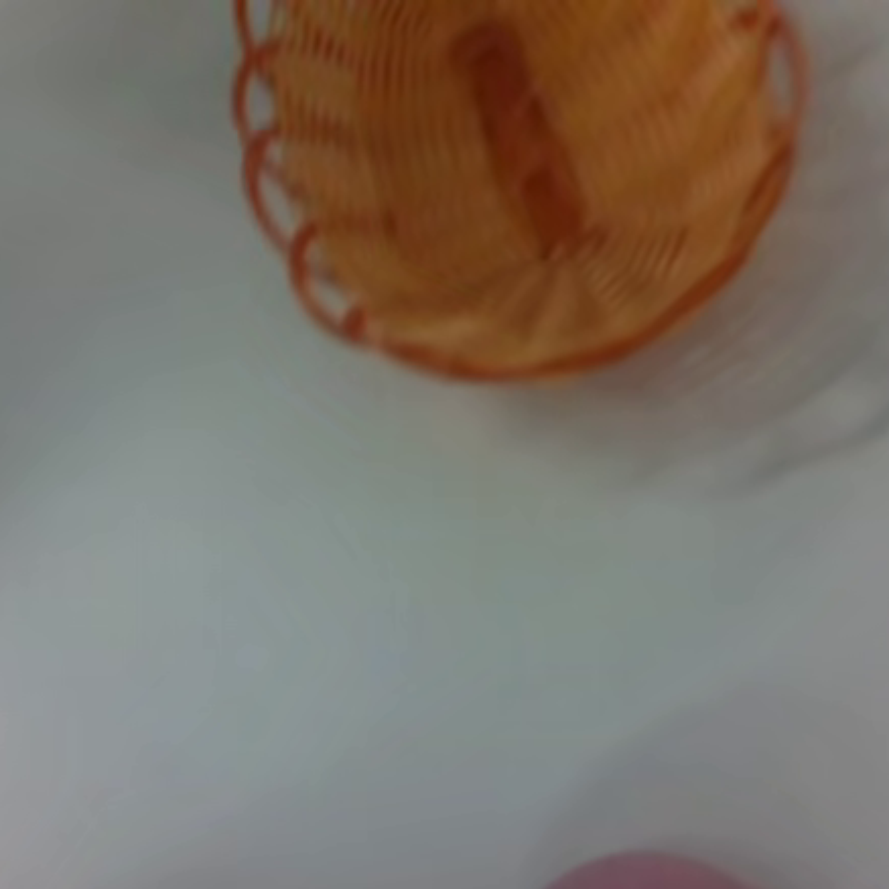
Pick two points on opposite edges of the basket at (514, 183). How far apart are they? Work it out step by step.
Physical size ≈ 15.5 cm
Edge pixels: (248, 190), (784, 190)
Apparent size = 784 - 248 = 536 px
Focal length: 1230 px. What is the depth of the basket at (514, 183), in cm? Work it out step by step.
Depth = focal length × physical size / apparent size = 1230 × 15.5 / 536 = 35.6 cm
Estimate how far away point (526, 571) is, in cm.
30.9
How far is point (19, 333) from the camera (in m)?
0.397
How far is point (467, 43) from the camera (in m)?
0.361
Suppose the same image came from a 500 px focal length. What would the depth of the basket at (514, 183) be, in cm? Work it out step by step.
Depth = focal length × physical size / apparent size = 500 × 15.5 / 536 = 14.5 cm
